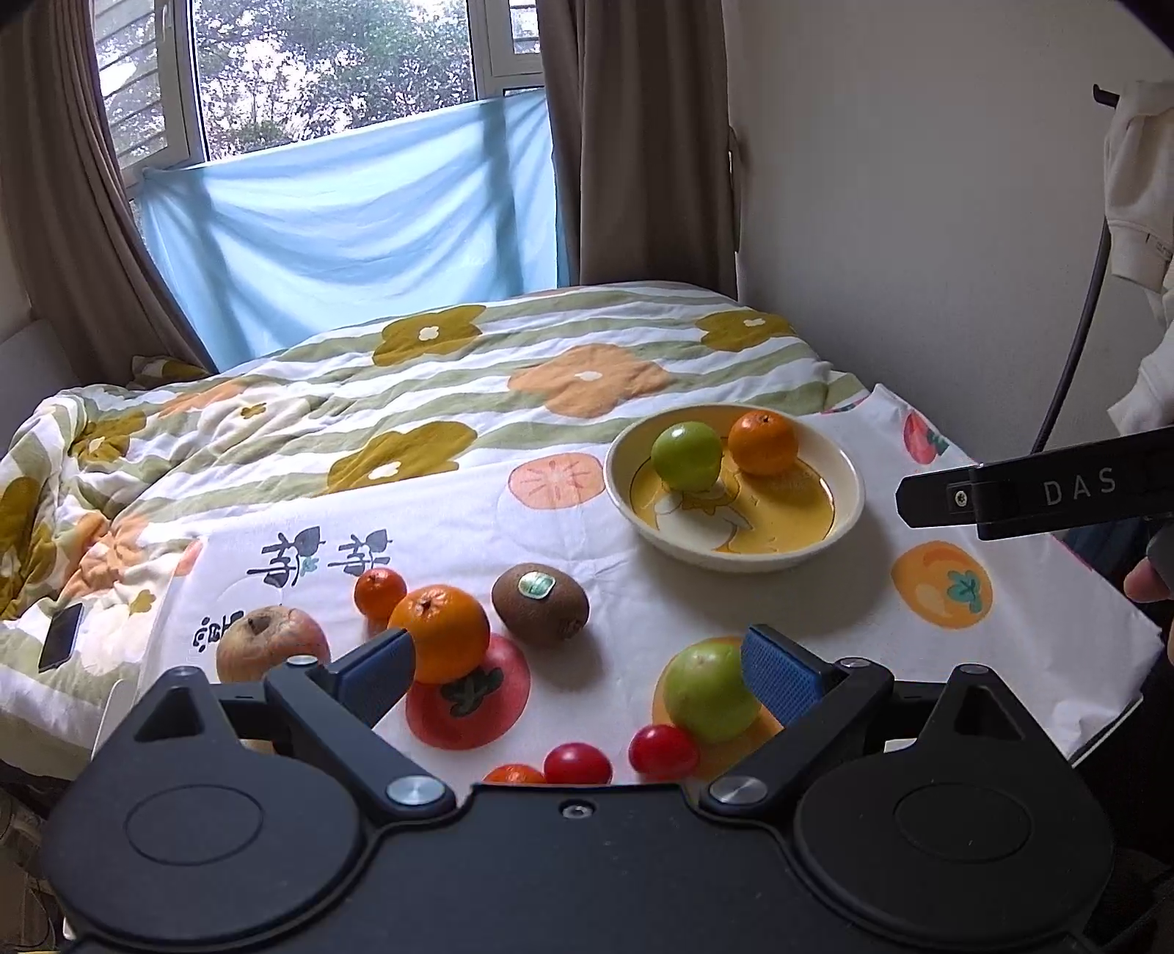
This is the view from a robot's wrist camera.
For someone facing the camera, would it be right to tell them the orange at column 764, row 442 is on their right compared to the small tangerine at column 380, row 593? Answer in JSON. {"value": "no"}
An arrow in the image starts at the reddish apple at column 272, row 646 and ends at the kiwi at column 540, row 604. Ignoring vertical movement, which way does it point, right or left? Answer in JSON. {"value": "right"}
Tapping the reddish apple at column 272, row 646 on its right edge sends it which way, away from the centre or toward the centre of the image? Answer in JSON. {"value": "away from the centre"}
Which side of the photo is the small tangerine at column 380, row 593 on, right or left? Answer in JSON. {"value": "left"}
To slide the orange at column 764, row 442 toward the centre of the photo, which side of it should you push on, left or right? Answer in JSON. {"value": "right"}
